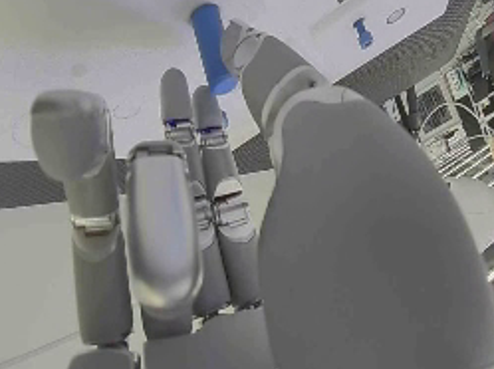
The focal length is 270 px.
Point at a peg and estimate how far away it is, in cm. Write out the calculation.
Location: (211, 46)
Opposite edges: (202, 7), (225, 93)
Apparent span = √((225 − 202)² + (93 − 7)²) = 89 px
Actual span ≈ 4.6 cm
Depth = focal length × actual span / apparent span = 270 × 4.6 / 89 = 14.0 cm
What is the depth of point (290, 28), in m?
0.210
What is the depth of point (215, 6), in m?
0.141
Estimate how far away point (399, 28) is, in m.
0.290
